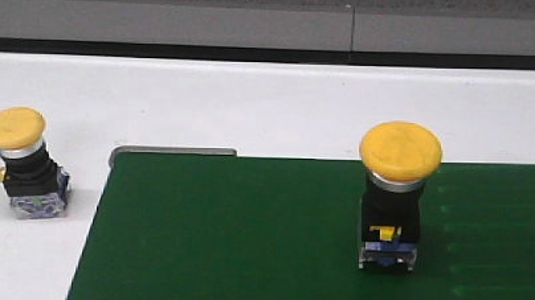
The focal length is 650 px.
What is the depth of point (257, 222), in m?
0.369
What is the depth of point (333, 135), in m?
0.524
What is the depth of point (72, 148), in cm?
51.1
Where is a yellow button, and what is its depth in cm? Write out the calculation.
Position in the image: (401, 152)
Edge pixels: (360, 151), (441, 151)
Size in pixels = 441 − 360 = 81 px
Physical size ≈ 3.8 cm
Depth = focal length × physical size ÷ size in pixels = 650 × 3.8 ÷ 81 = 30.5 cm
